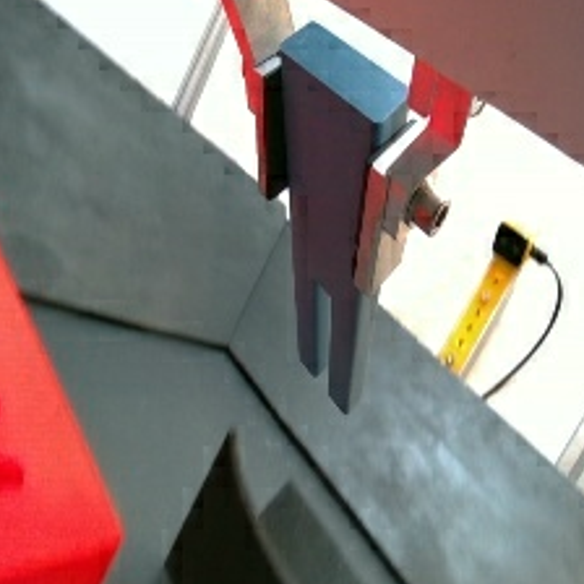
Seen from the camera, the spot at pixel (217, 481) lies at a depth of 224 millimetres.
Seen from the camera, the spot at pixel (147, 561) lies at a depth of 229 millimetres.
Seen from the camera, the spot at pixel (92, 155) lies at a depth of 397 millimetres.
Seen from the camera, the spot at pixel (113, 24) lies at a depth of 872 millimetres.
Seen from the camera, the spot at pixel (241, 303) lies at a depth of 563 millimetres.
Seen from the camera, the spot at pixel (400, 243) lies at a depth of 128 millimetres.
